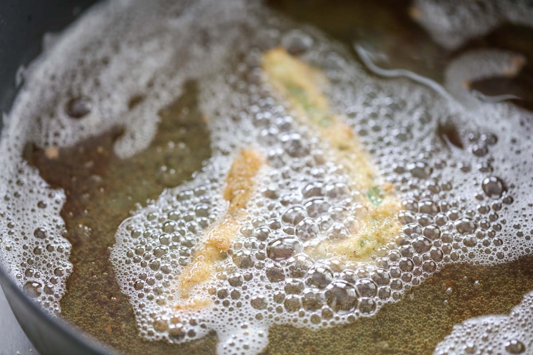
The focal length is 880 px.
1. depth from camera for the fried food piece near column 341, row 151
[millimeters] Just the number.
299
